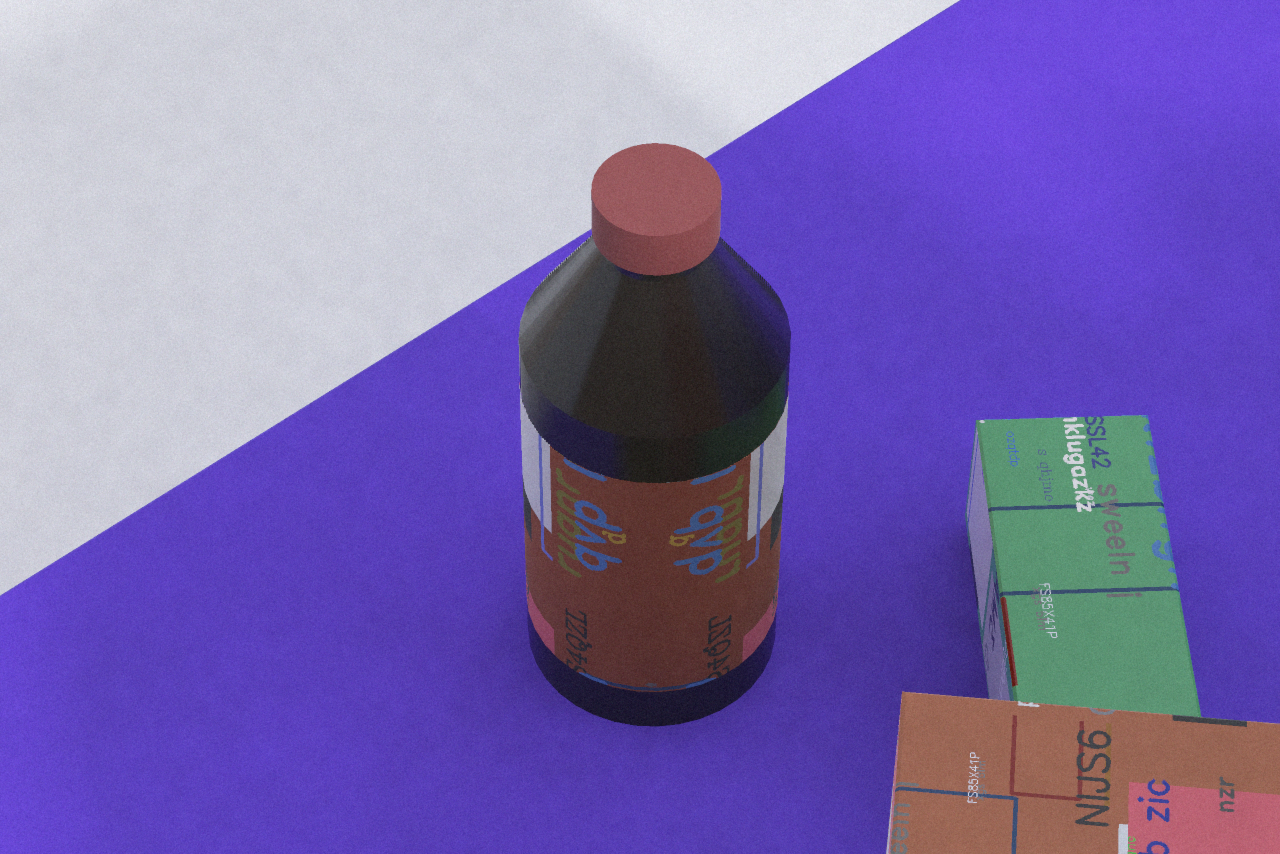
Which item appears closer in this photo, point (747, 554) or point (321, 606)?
point (747, 554)

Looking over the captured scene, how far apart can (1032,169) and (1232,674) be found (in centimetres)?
19.0

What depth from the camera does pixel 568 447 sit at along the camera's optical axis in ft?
2.815

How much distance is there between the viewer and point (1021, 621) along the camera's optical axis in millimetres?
899

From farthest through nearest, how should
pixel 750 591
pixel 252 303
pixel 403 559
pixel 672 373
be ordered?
pixel 252 303
pixel 403 559
pixel 750 591
pixel 672 373

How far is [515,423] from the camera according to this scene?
3.276ft

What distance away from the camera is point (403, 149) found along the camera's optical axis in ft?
6.813

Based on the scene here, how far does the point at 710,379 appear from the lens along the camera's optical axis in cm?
84.3

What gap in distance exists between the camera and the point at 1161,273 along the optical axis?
1.037 meters

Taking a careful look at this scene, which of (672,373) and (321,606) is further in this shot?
(321,606)

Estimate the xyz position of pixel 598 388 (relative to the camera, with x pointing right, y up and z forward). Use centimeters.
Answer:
(-1.0, 0.9, 84.4)

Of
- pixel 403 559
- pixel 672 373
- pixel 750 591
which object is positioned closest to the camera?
pixel 672 373

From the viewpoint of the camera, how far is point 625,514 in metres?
0.867

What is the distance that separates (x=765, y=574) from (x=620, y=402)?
0.087 metres

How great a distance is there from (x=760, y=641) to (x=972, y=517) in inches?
2.79

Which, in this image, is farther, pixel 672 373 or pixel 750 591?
pixel 750 591

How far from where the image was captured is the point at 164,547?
0.969 m

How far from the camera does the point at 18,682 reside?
0.939 m

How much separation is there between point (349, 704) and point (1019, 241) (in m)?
0.249

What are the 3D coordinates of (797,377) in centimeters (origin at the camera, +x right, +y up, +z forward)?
(4.4, 1.4, 101.0)

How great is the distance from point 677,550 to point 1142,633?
0.120 meters

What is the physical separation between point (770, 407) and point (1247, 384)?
20.4cm

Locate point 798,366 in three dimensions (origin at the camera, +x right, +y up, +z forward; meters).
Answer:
(0.045, 0.017, 1.013)
